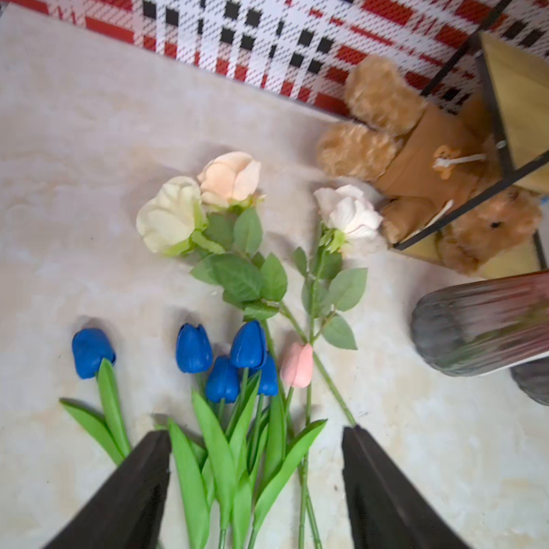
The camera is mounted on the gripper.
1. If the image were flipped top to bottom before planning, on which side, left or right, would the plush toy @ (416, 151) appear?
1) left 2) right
2) right
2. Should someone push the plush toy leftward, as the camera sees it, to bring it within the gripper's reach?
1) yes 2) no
1) yes
